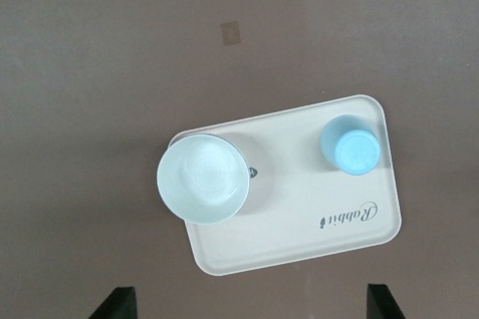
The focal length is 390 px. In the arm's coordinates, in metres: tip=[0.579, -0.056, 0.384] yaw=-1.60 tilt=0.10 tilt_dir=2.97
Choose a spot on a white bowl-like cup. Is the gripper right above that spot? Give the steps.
White bowl-like cup: pixel (202, 172)
Going straight down, the gripper lands at: (274, 137)
Offset right in the picture ≈ -0.101 m
Offset up in the picture ≈ -0.044 m
Picture right, in the arm's axes = (cos(yaw), sin(yaw)) = (cos(-1.60), sin(-1.60)) = (-0.029, -1.000)
Picture up, in the arm's axes = (-sin(yaw), cos(yaw)) = (1.000, -0.029)
Move = offset right × picture right + offset up × picture up = -0.101 × (-0.029, -1.000) + (-0.044) × (1.000, -0.029) = (-0.041, 0.102) m
Target = tip + move = (0.579, -0.056) + (-0.041, 0.102) = (0.538, 0.046) m
Distance to move = √((-0.041)² + 0.102²) = 0.110 m
Lined up (within 0.02 m)? 0.110 ≥ 0.02, so no
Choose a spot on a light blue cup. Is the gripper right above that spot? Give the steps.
Light blue cup: pixel (349, 143)
Going straight down, the gripper lands at: (274, 137)
Offset right in the picture ≈ 0.092 m
Offset up in the picture ≈ 0.006 m
Picture right, in the arm's axes = (cos(yaw), sin(yaw)) = (cos(-1.60), sin(-1.60)) = (-0.029, -1.000)
Picture up, in the arm's axes = (-sin(yaw), cos(yaw)) = (1.000, -0.029)
Move = offset right × picture right + offset up × picture up = 0.092 × (-0.029, -1.000) + 0.006 × (1.000, -0.029) = (0.003, -0.092) m
Target = tip + move = (0.579, -0.056) + (0.003, -0.092) = (0.582, -0.148) m
Distance to move = √(0.003² + (-0.092)²) = 0.092 m
Lined up (within 0.02 m)? 0.092 ≥ 0.02, so no
